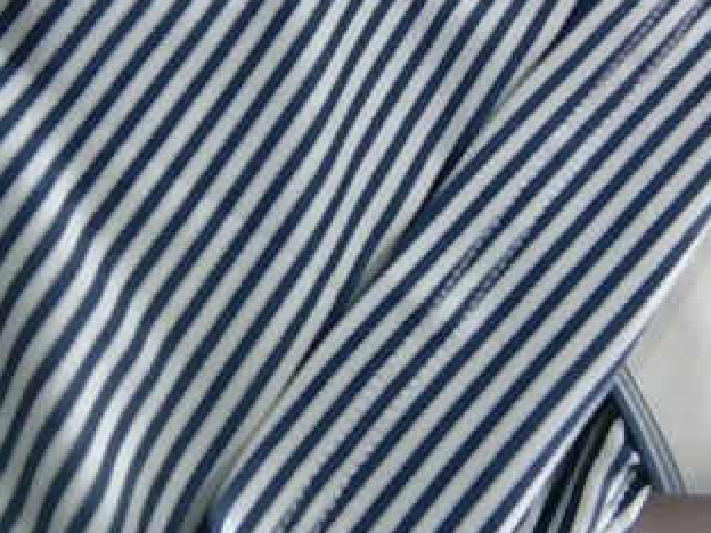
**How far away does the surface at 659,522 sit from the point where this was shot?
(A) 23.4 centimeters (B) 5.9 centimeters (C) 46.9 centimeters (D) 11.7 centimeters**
(A) 23.4 centimeters

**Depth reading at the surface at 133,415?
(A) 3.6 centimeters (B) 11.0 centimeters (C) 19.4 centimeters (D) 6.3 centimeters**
(C) 19.4 centimeters

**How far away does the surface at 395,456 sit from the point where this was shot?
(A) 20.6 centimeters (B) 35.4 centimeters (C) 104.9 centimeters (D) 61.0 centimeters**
(A) 20.6 centimeters

